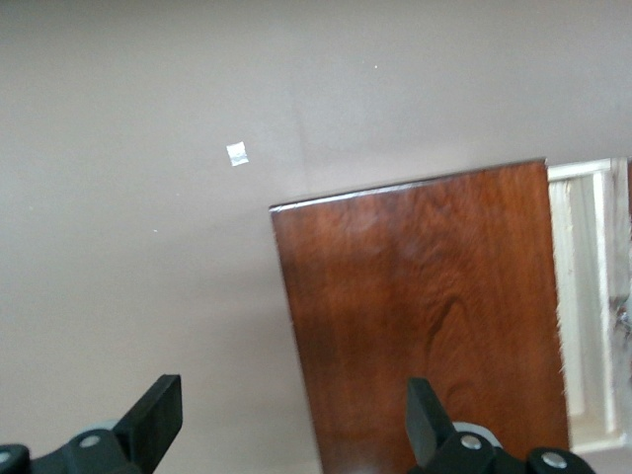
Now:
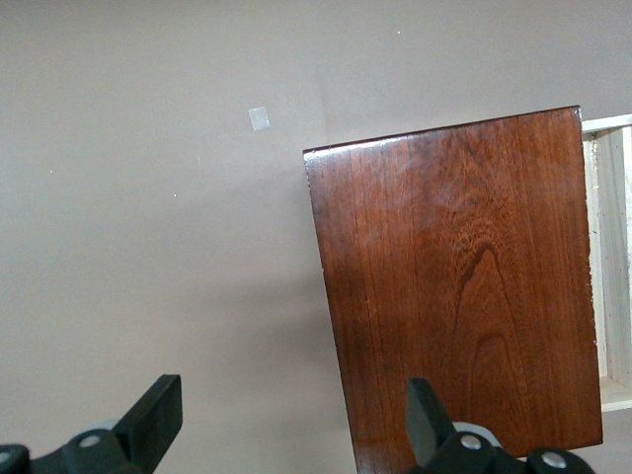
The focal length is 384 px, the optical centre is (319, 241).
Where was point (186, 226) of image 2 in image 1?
[166, 261]
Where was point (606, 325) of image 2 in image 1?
[582, 364]
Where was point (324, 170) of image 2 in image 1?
[291, 226]
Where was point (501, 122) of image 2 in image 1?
[467, 177]
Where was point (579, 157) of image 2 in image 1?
[546, 210]
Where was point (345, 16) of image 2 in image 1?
[321, 51]
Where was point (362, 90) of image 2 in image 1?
[340, 124]
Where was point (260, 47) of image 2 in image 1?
[237, 83]
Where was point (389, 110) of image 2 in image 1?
[367, 144]
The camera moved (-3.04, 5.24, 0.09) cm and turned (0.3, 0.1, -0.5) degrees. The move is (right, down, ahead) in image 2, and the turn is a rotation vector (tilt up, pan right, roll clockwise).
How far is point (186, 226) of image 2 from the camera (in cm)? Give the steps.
Match in image 1: (166, 261)
Lens distortion: small
With the camera's turn undone = (166, 261) rotated by (-0.3, -0.1, 0.5) degrees = (165, 262)
Parallax in y = 262 − 226 = 36 px
Pixels from centre = 262 − 241 = 21 px
Depth = (focal length × move down − pixels from centre × move ahead) ÷ parallax = (384 × 5.24 − 21 × 0.09) ÷ 36 = (2012.16 − 1.89) ÷ 36 = 2010.27 ÷ 36 = 55.8 cm
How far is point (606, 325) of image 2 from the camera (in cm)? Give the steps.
Match in image 1: (582, 364)
Lens distortion: small
With the camera's turn undone = (582, 364) rotated by (-0.3, -0.1, 0.5) degrees = (580, 368)
Parallax in y = 368 − 325 = 43 px
Pixels from centre = 368 − 241 = 127 px
Depth = (focal length × move down − pixels from centre × move ahead) ÷ parallax = (384 × 5.24 − 127 × 0.09) ÷ 43 = (2012.16 − 11.43) ÷ 43 = 2000.73 ÷ 43 = 46.5 cm
